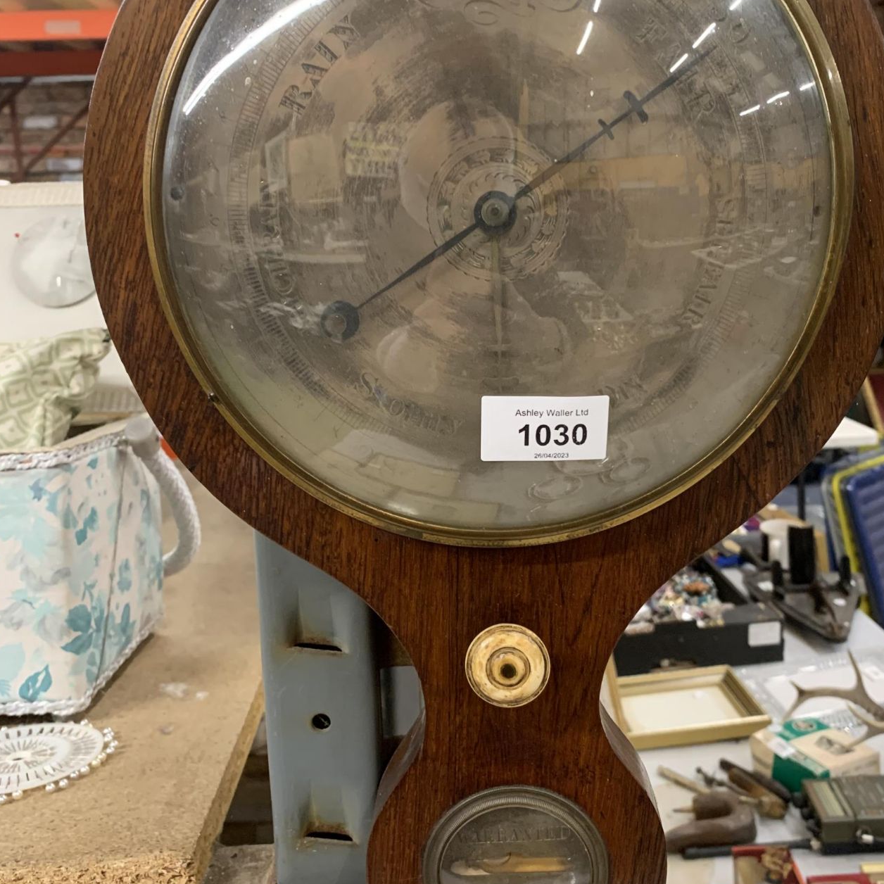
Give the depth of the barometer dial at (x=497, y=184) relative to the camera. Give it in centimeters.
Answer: approx. 34.2 cm
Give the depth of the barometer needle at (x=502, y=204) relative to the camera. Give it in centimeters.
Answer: approx. 34.2 cm
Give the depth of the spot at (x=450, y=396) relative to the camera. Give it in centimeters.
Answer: approx. 34.9 cm
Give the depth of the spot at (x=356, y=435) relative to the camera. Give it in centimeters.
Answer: approx. 35.0 cm
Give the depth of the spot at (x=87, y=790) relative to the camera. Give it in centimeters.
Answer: approx. 45.5 cm
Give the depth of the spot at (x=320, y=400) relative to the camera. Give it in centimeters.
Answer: approx. 34.8 cm
